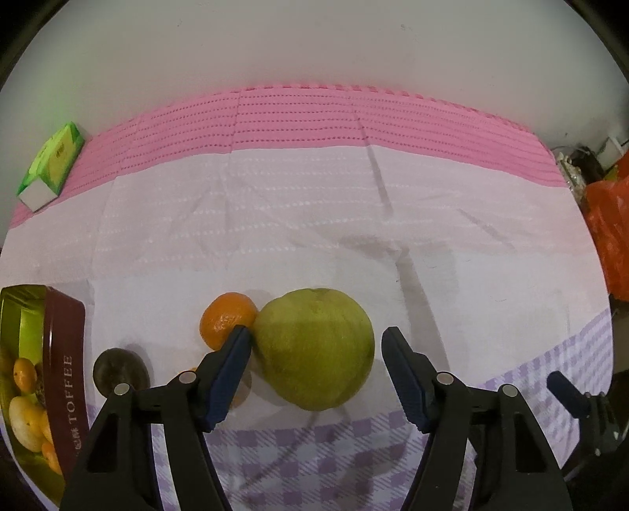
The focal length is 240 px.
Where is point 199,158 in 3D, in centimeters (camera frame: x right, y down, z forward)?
(-11.9, -11.1, 21.2)

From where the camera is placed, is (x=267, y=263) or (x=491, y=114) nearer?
(x=267, y=263)

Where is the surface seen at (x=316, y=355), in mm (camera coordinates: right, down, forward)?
(1, 37, 97)

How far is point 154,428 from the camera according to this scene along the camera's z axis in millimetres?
117

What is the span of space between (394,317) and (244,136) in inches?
9.07

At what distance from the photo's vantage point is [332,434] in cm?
13.1

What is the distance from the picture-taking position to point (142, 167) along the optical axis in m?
0.207

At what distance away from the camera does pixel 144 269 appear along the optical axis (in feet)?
0.538

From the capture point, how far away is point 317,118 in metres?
0.244

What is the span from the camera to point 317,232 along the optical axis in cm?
18.6

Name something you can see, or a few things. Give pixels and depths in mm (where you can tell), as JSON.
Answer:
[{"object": "orange", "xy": [226, 320], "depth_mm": 125}, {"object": "brown toffee tin", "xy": [64, 372]}, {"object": "large green pear-like fruit", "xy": [315, 350], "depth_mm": 97}, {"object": "dark round fruit", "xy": [120, 370], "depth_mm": 112}, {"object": "green tissue pack", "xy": [54, 160]}]

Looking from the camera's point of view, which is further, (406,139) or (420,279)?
(406,139)

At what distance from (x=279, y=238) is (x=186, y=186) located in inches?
4.34

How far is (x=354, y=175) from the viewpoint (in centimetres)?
21.2

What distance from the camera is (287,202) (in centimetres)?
19.5

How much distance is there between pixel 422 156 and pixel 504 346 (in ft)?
0.713

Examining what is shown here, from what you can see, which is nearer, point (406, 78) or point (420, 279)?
point (420, 279)

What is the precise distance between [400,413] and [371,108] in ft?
1.090
